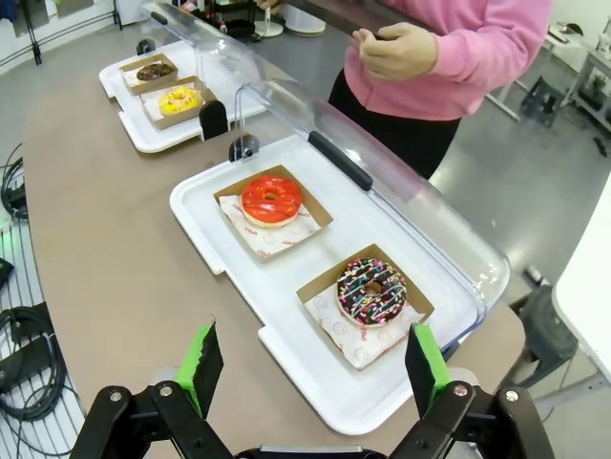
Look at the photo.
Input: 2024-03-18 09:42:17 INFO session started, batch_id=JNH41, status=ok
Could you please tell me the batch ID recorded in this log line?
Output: The batch ID is JNH41.
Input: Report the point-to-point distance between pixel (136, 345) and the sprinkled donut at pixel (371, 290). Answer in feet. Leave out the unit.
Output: 1.1
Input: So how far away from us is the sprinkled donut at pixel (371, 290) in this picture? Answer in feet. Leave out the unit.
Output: 1.5
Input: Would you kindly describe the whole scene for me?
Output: Two white trays with clear, raised covers stand on a brownish table, each holding donuts in small cardboard boxes. A person in a pink top stands behind the table, and a gripper's two fingers reach in from the bottom of the view. Black cables lie to the left, and a grey floor with other furniture is visible in the background.
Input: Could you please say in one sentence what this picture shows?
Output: A gripper with black and green fingers is held above a table where donuts in small cardboard boxes sit on white trays with clear lids.
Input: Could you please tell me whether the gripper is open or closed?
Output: The gripper is open.
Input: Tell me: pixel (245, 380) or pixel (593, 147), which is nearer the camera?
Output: pixel (245, 380)
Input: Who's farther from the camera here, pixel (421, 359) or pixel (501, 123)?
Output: pixel (501, 123)
